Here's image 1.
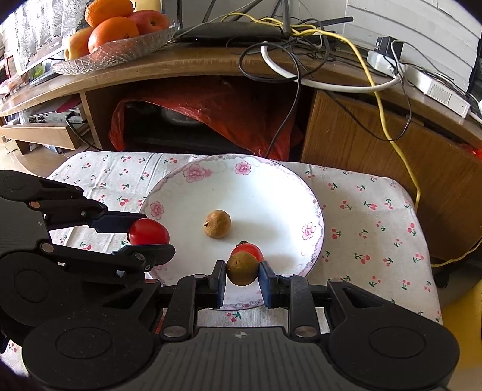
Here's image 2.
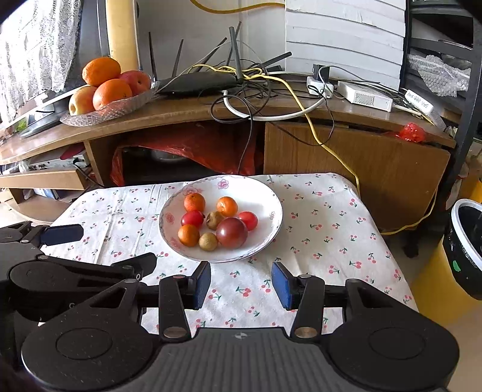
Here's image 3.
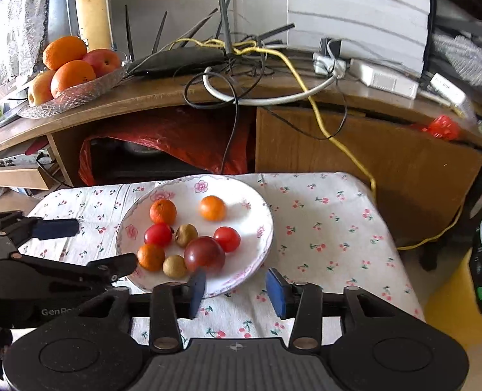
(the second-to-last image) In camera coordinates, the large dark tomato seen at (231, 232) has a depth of 28.5 cm.
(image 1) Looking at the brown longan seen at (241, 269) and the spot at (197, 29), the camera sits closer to the brown longan seen at (241, 269).
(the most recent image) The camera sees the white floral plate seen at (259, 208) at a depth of 28.2 cm.
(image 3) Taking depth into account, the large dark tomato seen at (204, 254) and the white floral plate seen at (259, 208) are 9.3 cm apart.
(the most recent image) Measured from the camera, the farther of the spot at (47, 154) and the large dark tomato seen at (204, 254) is the spot at (47, 154).
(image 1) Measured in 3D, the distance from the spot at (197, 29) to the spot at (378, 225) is 44.1 cm.
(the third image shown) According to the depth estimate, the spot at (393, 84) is 33.5 cm from the camera.
